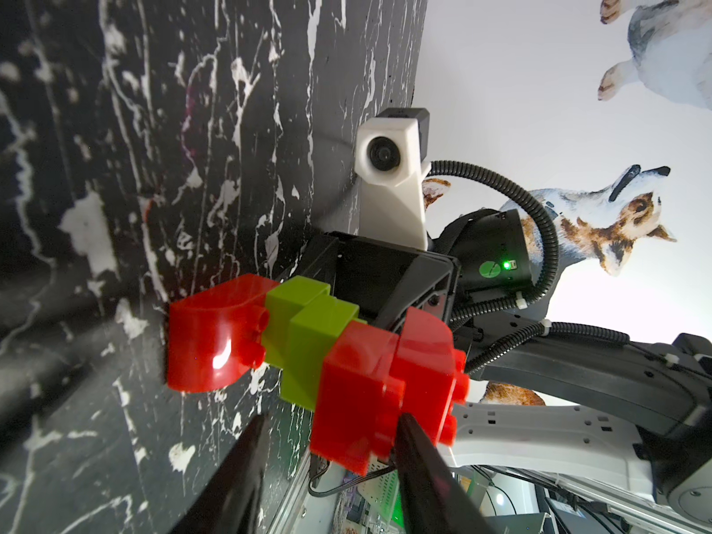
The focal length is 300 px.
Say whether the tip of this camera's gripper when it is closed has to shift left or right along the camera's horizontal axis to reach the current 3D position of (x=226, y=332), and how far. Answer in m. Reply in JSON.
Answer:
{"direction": "left", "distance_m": 0.039}

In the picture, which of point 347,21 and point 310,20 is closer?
point 310,20

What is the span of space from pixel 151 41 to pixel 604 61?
61.4 cm

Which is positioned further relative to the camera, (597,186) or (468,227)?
(597,186)

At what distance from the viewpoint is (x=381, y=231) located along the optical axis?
0.201 meters

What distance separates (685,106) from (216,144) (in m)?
0.649

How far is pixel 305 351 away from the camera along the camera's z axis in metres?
0.106

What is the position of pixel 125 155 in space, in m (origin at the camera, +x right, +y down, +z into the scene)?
(-0.059, -0.027, 0.072)

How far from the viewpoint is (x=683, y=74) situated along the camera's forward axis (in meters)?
0.445

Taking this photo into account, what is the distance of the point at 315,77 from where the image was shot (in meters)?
0.159

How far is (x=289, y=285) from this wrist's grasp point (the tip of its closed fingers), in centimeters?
5.8

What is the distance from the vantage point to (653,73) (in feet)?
1.484

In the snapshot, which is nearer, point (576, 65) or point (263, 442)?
point (263, 442)

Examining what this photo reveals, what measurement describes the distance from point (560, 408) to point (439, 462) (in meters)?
0.329

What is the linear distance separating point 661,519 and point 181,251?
446 millimetres

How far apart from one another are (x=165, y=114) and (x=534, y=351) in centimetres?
29.5

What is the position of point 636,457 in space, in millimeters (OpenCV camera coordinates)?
(240, 153, 279)

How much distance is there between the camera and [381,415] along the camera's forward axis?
0.087m

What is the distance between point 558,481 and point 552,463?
4.9 centimetres

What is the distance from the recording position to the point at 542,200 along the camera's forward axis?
54.8 cm

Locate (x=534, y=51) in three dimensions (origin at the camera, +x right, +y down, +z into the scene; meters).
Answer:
(0.274, -0.313, 0.477)

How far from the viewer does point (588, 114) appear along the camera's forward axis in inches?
19.25

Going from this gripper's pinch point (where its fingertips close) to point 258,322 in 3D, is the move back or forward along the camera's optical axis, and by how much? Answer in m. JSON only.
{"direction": "forward", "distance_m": 0.018}

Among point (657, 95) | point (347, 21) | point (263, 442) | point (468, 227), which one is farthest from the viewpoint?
point (657, 95)

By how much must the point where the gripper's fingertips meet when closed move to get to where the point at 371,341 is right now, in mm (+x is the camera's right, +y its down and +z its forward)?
(12, -25, 8)

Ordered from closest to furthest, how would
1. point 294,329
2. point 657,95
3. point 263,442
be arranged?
1. point 263,442
2. point 294,329
3. point 657,95

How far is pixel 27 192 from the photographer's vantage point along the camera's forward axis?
0.055 m
